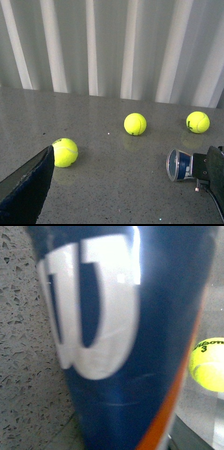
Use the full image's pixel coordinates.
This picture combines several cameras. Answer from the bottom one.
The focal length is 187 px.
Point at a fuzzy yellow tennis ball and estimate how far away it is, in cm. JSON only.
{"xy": [219, 364], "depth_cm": 21.1}
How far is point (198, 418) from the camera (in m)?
0.309
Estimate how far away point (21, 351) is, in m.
0.094
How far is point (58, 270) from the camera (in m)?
0.090
